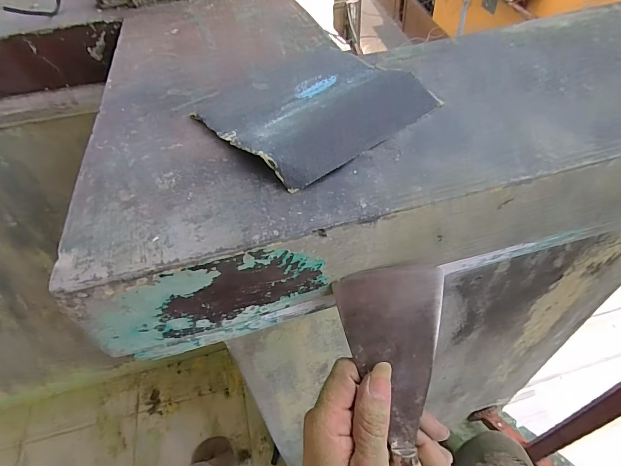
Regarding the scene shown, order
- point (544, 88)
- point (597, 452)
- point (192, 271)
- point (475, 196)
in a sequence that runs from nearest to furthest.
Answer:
point (192, 271)
point (475, 196)
point (544, 88)
point (597, 452)

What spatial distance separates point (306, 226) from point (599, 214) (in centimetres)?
23.3

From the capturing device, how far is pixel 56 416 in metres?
1.014

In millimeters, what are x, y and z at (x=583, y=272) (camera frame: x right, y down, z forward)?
(332, 48, 440)

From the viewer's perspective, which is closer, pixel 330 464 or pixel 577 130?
pixel 330 464

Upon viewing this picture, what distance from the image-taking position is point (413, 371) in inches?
9.09

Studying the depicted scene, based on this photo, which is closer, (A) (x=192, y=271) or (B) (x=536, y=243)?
(A) (x=192, y=271)

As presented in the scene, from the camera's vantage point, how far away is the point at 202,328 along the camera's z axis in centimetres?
22.4

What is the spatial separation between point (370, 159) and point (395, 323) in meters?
0.105

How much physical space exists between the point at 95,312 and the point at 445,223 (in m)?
0.203

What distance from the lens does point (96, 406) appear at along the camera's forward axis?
105.1 centimetres

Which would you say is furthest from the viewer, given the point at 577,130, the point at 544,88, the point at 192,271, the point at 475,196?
the point at 544,88

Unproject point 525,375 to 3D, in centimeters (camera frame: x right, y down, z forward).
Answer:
(42.4, 28.1, 71.3)

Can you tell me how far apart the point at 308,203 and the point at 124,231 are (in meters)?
0.103

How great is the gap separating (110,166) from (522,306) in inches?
19.27

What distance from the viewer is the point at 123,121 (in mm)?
277

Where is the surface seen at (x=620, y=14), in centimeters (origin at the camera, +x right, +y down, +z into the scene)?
(31.5, -22.1, 36.6)

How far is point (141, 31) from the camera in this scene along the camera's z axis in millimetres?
419

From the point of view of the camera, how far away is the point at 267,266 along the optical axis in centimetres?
20.0

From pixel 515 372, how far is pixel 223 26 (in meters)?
0.736

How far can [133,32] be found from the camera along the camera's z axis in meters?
0.418

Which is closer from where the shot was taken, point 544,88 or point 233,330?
point 233,330

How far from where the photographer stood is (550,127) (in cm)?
23.7
